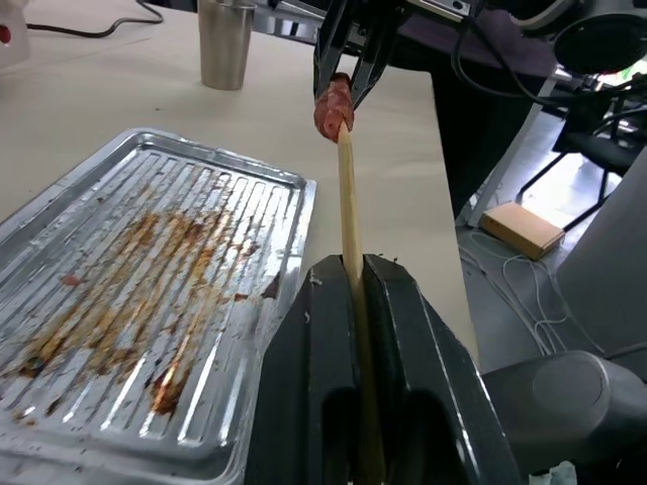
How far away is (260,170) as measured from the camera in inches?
11.54

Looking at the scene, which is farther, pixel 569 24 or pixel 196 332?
pixel 569 24

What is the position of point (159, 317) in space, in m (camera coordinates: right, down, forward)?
(-0.072, 0.032, 0.179)

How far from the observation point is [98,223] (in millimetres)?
218

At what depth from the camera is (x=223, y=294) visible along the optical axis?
198 mm

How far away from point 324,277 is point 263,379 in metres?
0.024

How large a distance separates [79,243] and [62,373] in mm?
77

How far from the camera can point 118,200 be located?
239 millimetres

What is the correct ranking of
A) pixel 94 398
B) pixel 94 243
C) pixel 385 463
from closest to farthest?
pixel 385 463 → pixel 94 398 → pixel 94 243

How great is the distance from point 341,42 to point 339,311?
0.184m

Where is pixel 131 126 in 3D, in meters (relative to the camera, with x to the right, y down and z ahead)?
(-0.159, -0.103, 0.335)

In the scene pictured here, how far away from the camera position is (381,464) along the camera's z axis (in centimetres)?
6.6

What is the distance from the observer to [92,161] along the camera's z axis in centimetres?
25.7

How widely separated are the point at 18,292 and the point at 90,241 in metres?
0.041

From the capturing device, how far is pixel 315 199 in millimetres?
294

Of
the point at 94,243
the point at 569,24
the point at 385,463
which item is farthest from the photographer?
the point at 569,24

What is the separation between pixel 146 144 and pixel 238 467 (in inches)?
9.67

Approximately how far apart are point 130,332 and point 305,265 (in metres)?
0.099

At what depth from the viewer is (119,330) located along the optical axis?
17.0 cm

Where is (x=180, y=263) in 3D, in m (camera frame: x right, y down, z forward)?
(-0.073, 0.009, 0.209)

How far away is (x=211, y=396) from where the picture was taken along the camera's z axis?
156 mm

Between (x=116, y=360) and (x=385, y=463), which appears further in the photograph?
(x=116, y=360)

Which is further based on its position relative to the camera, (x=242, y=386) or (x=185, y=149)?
(x=185, y=149)
